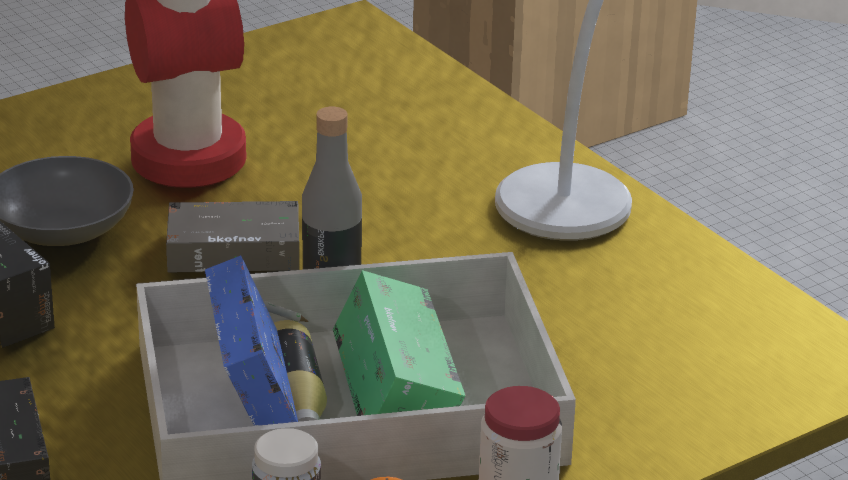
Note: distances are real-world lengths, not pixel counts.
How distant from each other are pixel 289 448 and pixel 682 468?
389 mm

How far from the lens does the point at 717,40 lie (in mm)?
4627

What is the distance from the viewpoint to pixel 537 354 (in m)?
2.17

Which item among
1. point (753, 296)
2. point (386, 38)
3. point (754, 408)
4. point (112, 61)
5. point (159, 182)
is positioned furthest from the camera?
point (112, 61)

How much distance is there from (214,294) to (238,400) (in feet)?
0.44

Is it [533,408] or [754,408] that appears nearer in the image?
[533,408]

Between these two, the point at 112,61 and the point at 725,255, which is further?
the point at 112,61

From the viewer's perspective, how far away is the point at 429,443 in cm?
205.4

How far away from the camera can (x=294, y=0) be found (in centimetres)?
474.7

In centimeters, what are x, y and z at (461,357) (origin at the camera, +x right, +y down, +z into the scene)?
(3.7, 11.7, 224.1)

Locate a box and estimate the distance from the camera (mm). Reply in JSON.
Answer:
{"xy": [394, 349], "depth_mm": 2087}

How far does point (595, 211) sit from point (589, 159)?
149 mm

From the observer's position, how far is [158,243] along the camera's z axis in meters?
2.42

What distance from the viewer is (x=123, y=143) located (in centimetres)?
260.5

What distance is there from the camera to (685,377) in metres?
2.22

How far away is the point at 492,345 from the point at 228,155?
43.8cm

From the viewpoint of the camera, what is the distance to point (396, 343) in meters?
2.10

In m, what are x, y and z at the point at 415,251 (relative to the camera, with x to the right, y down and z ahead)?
(-0.009, 0.012, 2.416)
